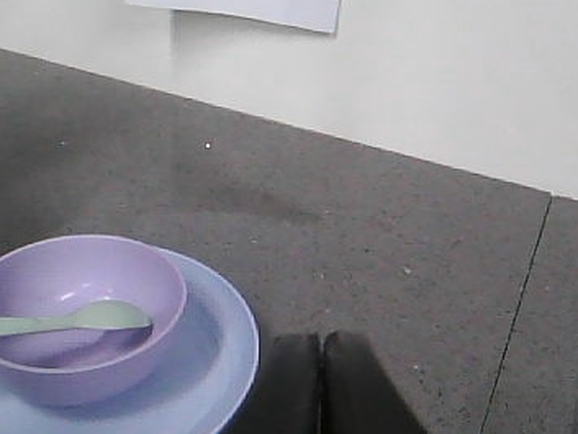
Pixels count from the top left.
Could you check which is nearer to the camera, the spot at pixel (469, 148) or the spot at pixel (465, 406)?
spot at pixel (465, 406)
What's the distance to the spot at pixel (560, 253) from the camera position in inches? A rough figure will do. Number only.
27
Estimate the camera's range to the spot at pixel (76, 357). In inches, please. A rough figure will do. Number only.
21
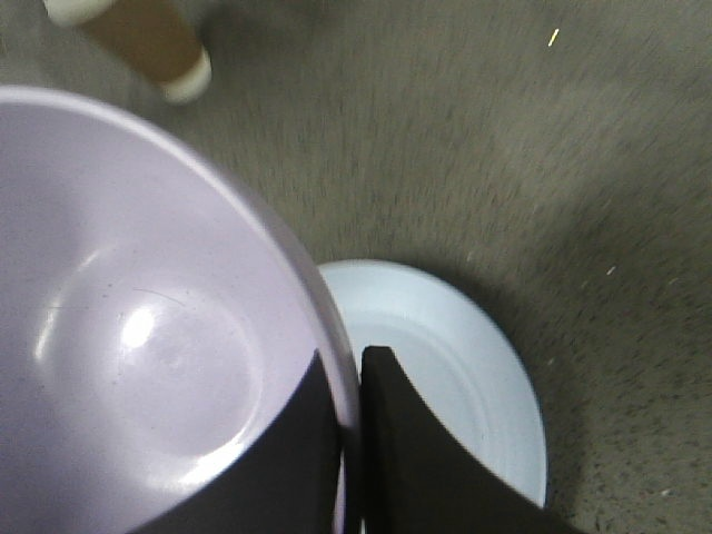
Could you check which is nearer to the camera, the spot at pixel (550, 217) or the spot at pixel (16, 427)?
spot at pixel (16, 427)
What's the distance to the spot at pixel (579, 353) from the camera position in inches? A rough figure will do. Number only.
12
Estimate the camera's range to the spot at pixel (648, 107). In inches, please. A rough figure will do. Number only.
14
